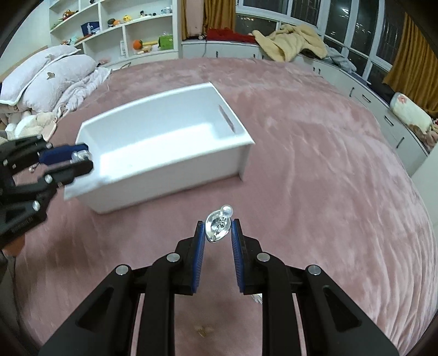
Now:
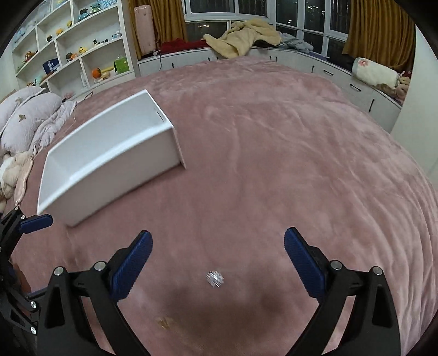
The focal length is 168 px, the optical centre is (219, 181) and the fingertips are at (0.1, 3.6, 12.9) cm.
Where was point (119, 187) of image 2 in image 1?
[168, 186]
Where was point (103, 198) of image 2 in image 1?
[148, 194]
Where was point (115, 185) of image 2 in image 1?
[167, 184]
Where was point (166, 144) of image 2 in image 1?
[236, 154]
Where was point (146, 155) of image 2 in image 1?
[213, 161]
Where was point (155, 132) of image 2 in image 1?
[233, 143]
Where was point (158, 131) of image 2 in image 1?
[237, 143]
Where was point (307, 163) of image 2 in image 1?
[347, 200]
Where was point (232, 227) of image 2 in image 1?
[282, 251]
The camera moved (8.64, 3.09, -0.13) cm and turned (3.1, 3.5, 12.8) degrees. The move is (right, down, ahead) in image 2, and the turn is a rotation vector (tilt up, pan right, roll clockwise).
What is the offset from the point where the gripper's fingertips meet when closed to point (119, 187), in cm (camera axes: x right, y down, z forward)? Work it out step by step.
Same point in image 1: (168, 186)
Lens distortion: too large to triangulate
Depth: about 26.2 cm
Right of the camera: about -17.7 cm
Down from the camera: about 1.0 cm
Offset = (right, down, depth) - fingertips = (-17.7, 1.0, 26.2) - (0.1, 3.6, 12.9) = (-17.8, -2.6, 13.3) cm
Between the fingers? no
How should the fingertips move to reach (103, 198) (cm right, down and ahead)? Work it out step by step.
Same point in image 1: (148, 194)
Lens distortion: too large to triangulate
Depth: about 25.2 cm
Right of the camera: about -20.9 cm
Down from the camera: about 3.1 cm
Offset = (right, down, depth) - fingertips = (-20.9, 3.1, 25.2) - (0.1, 3.6, 12.9) = (-21.0, -0.5, 12.3) cm
Between the fingers? no
